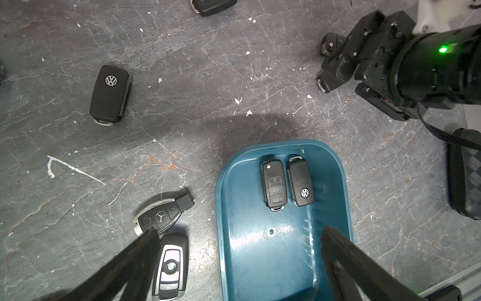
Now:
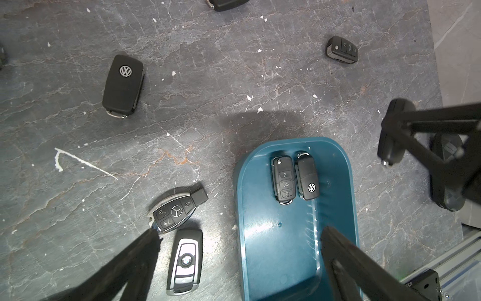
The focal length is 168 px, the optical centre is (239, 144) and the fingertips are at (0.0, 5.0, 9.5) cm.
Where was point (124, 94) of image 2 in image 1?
[110, 102]
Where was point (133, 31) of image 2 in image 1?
[121, 41]
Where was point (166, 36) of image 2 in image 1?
[152, 44]
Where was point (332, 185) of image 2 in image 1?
[328, 191]
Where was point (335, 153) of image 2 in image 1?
[329, 156]
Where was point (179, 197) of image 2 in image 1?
[165, 202]
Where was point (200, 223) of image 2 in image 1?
[187, 228]
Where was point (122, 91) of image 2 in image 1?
[108, 100]
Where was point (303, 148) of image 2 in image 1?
[296, 151]
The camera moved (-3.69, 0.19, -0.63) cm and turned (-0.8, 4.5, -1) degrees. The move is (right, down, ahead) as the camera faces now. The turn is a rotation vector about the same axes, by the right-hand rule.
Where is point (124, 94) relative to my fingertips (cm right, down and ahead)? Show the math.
In image 1: (110, 102)
Lens distortion: small
With the camera's turn undone = (110, 102) rotated by (0.8, -4.5, 1) degrees = (88, 94)
Parallax in x = 88 − 124 = -36 px
Pixels from centre = 88 − 239 = -151 px
Depth = (focal length × move right − pixels from centre × move ahead) / parallax = (168 × (-3.69) − (-151) × (-0.63)) / (-36) = (-619.92 − 95.13) / (-36) = -715.05 / (-36) = 19.9 cm
Right of the camera ≈ -13.6 cm
Down from the camera ≈ -5.5 cm
From the fingertips = (right, down, depth) − fingertips = (-13.6, -5.5, 19.9) − (0.0, 5.0, 9.5) = (-13.6, -10.5, 10.4) cm
Between the fingers? no
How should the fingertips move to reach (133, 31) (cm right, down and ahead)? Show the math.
In image 1: (121, 41)
Lens distortion: small
With the camera's turn undone = (121, 41) rotated by (0.8, -4.5, 1) degrees = (101, 29)
Parallax in x = 101 − 133 = -32 px
Pixels from centre = 101 − 239 = -138 px
Depth = (focal length × move right − pixels from centre × move ahead) / parallax = (168 × (-3.69) − (-138) × (-0.63)) / (-32) = (-619.92 − 86.94) / (-32) = -706.86 / (-32) = 22.1 cm
Right of the camera ≈ -13.9 cm
Down from the camera ≈ -13.9 cm
From the fingertips = (right, down, depth) − fingertips = (-13.9, -13.9, 22.1) − (0.0, 5.0, 9.5) = (-13.9, -18.9, 12.6) cm
Between the fingers? no
